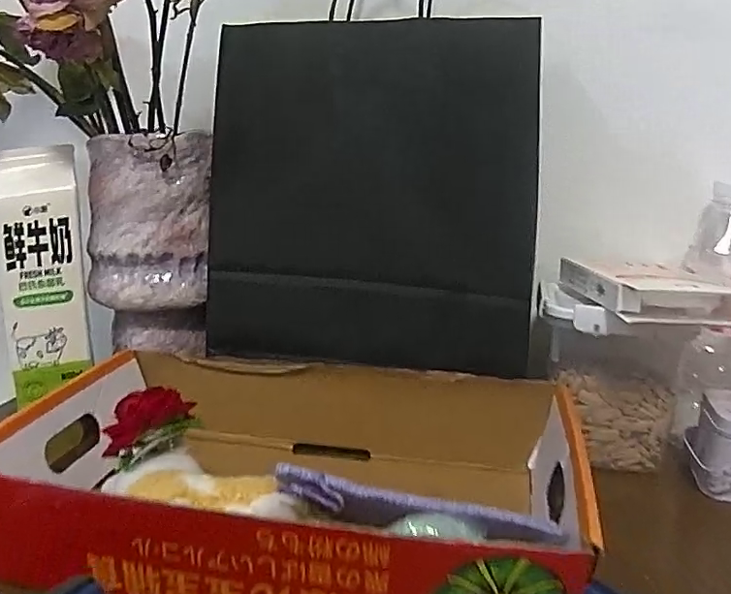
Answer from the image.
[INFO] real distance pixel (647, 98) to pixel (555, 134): 3.4 in
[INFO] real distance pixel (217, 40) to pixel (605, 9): 13.7 in
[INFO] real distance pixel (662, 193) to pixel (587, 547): 15.2 in
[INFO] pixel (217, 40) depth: 25.3 in
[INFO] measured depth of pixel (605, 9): 21.8 in
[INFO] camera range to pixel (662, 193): 22.4 in
